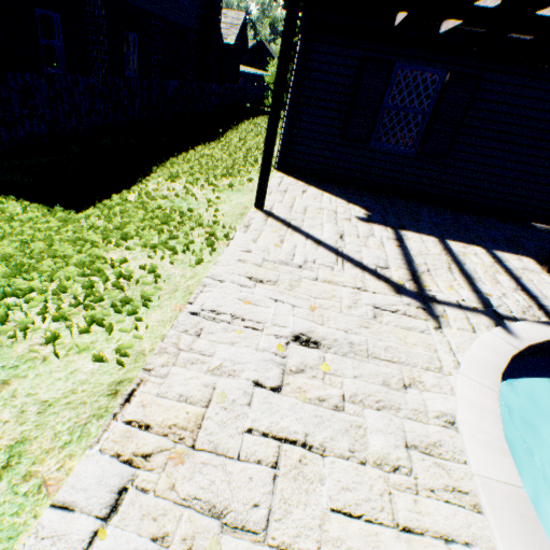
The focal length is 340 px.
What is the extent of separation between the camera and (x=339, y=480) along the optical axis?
2.05 meters

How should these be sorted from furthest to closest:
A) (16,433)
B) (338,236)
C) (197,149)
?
(197,149), (338,236), (16,433)

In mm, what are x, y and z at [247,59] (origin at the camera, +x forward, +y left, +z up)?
(57822, 4798, 34759)

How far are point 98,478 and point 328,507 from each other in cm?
129

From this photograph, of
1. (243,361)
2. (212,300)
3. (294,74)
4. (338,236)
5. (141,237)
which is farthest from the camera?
(294,74)

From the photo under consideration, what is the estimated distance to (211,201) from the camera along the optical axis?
590 cm

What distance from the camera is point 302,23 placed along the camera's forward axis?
7228 mm

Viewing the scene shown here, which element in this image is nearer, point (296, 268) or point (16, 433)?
point (16, 433)

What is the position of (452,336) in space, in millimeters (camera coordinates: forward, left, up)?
(3709, -1827, -650)

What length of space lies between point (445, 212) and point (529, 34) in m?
3.27

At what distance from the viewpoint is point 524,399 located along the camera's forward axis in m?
4.72

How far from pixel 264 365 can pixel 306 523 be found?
3.84 ft

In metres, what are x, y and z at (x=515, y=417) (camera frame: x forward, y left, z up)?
(4.90, -3.26, -1.96)

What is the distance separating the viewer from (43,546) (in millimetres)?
1449

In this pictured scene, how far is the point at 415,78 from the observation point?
7841mm

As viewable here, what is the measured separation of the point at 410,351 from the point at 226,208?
3.88m

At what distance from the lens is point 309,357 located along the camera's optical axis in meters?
2.96

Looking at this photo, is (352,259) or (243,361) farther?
(352,259)

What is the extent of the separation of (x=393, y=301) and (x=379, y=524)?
258 centimetres

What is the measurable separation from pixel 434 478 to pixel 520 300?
3497mm

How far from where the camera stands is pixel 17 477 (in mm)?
1717

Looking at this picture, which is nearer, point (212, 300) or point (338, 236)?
point (212, 300)

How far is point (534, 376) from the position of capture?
448 cm
